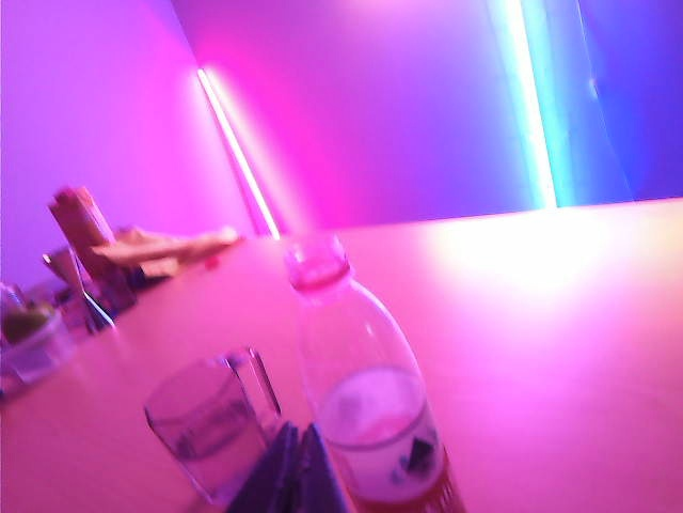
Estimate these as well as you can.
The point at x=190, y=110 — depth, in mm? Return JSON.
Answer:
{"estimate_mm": 2518}
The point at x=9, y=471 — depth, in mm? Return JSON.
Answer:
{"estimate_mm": 585}
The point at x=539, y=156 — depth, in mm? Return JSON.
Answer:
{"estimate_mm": 1890}
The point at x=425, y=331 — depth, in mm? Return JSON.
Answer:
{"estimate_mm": 565}
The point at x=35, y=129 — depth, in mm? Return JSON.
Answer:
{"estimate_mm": 1858}
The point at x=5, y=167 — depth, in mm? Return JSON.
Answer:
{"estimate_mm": 1753}
